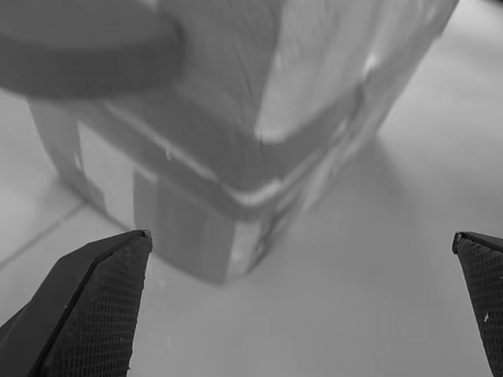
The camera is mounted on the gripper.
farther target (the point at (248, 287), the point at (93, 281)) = the point at (248, 287)
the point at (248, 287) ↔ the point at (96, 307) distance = 20 cm
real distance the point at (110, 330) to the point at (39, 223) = 22 cm
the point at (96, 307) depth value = 7 cm
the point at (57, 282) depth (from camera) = 7 cm
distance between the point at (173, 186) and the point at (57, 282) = 14 cm
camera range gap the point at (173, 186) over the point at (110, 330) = 14 cm
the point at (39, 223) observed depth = 28 cm
